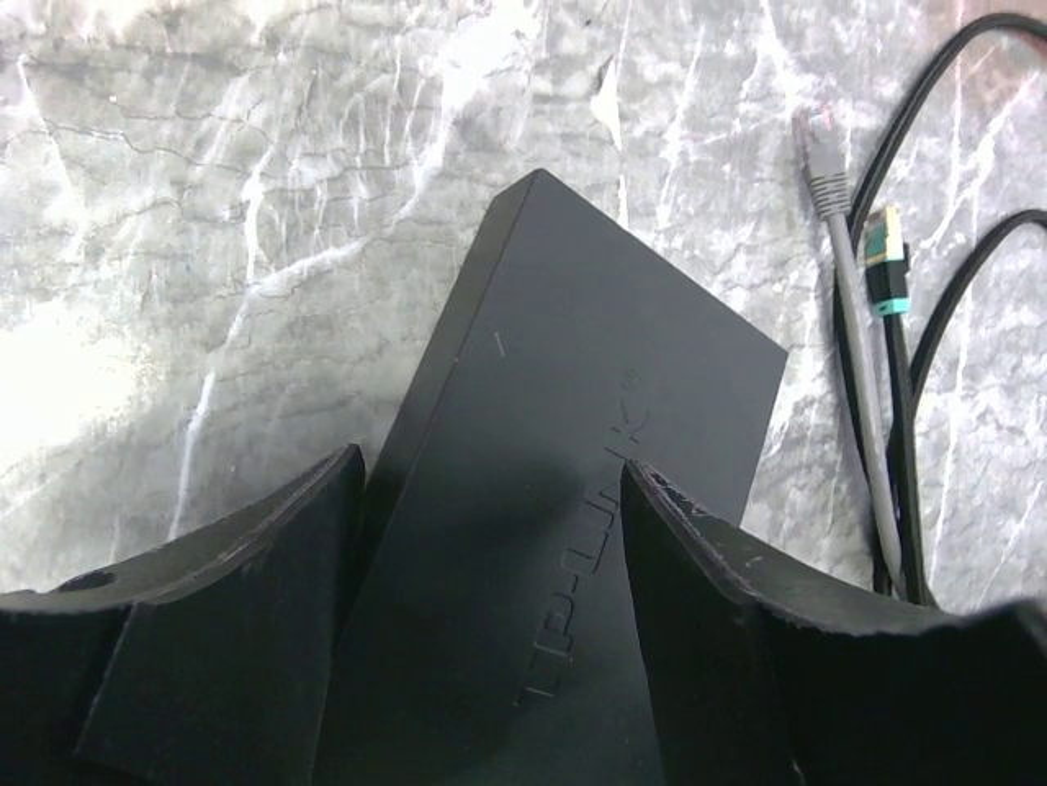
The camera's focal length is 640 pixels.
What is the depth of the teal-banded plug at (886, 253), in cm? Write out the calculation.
True size ≈ 4.3 cm
Edge pixels: (885, 207), (889, 315)
Apparent size = √((889 - 885)² + (315 - 207)²) = 108 px
Distance = focal length · true size / apparent size = 640 · 4.3 / 108 = 25.5 cm
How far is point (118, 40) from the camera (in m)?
0.136
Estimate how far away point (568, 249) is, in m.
0.157
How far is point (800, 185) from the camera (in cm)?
24.2
